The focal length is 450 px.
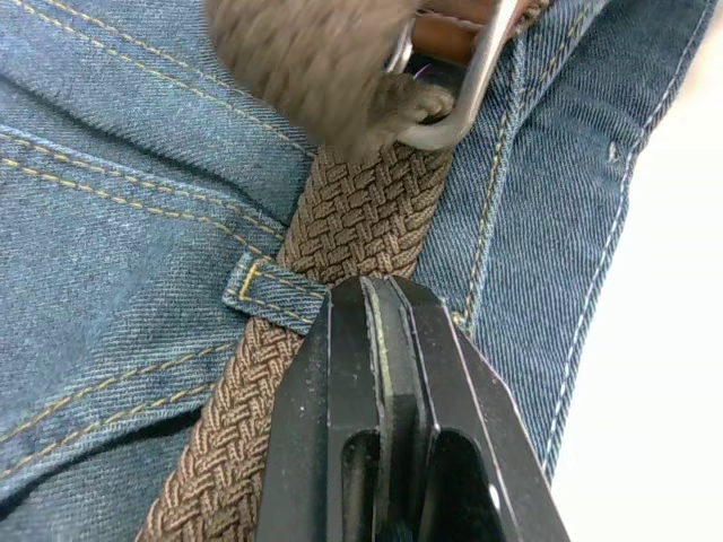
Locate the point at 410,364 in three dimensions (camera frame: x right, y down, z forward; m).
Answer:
(0.007, 0.013, 0.064)

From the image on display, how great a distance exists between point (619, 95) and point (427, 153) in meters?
0.063

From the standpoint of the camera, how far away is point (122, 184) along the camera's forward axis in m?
0.101

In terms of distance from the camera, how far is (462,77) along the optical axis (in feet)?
0.295

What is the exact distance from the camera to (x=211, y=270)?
9.8 cm

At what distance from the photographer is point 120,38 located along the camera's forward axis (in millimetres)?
109

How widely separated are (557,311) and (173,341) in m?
0.083

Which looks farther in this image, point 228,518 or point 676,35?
point 676,35

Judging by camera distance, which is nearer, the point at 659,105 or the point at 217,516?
the point at 217,516

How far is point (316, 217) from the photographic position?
97mm

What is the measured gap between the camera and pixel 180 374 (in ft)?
0.285

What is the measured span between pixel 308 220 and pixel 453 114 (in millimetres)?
37

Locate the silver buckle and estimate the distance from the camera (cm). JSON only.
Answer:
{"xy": [475, 102], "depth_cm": 8.6}

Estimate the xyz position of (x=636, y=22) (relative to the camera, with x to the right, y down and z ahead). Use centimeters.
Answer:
(7.6, -6.9, 12.1)

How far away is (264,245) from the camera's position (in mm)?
104

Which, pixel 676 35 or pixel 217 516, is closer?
pixel 217 516

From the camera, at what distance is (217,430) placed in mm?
79

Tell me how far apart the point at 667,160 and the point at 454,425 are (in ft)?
0.377
